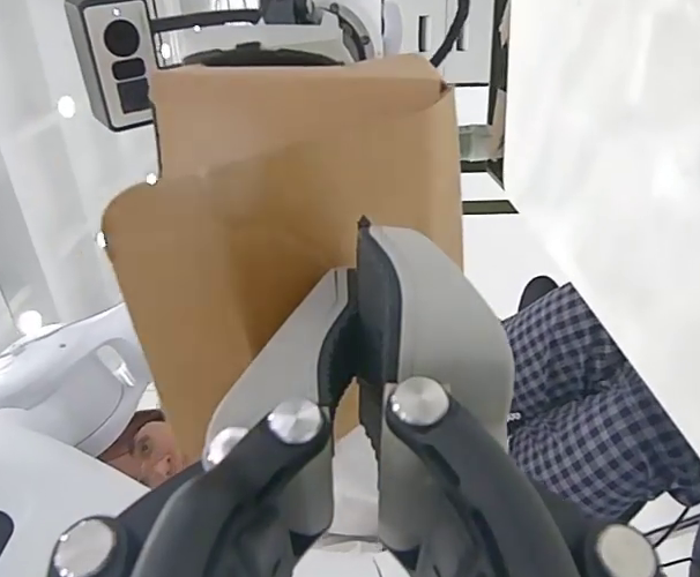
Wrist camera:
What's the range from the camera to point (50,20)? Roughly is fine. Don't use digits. five hundred thirty-three centimetres
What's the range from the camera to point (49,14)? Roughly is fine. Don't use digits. five hundred twenty-nine centimetres
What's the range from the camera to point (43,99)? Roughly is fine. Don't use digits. five hundred twenty-four centimetres
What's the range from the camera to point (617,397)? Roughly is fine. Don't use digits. sixty-seven centimetres
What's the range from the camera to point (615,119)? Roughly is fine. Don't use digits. thirty-nine centimetres
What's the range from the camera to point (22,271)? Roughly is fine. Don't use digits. four hundred ninety-seven centimetres
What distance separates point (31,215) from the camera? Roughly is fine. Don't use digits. five hundred nine centimetres
